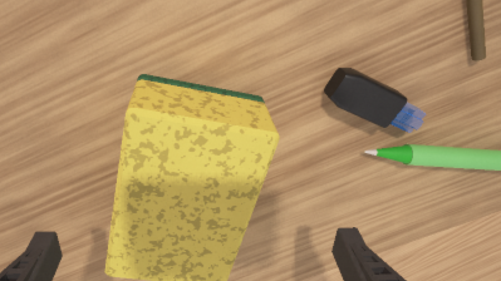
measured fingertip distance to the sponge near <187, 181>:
0.024 m
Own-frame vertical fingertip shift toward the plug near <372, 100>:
up
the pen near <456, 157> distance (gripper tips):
0.139 m
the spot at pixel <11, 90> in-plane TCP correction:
0.084 m left, 0.043 m up
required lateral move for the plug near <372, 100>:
right
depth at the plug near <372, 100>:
0.158 m
